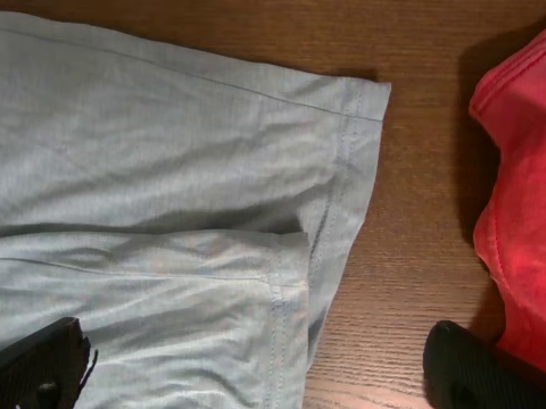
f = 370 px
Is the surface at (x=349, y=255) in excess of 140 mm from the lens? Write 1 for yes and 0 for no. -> 1
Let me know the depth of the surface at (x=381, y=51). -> 204 mm.
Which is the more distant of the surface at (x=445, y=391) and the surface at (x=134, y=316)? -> The surface at (x=134, y=316).
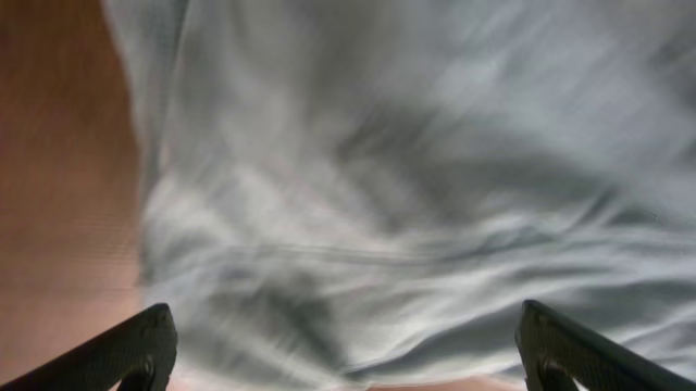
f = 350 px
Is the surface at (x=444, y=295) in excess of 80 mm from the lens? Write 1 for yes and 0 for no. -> 1
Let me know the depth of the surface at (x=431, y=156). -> 105 mm.
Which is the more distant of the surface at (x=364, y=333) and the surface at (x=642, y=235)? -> The surface at (x=364, y=333).
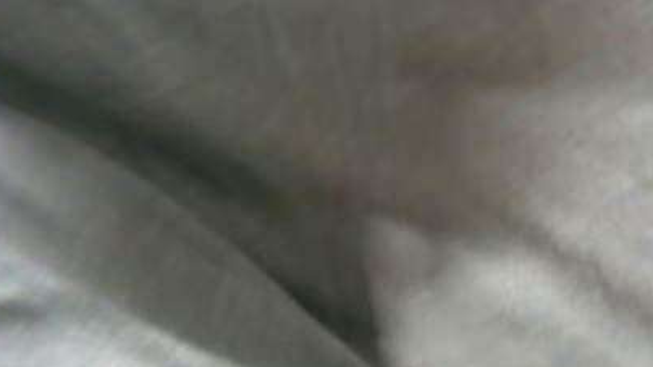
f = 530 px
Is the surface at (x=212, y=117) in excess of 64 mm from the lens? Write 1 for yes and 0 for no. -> 1
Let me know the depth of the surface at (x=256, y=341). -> 108 mm.
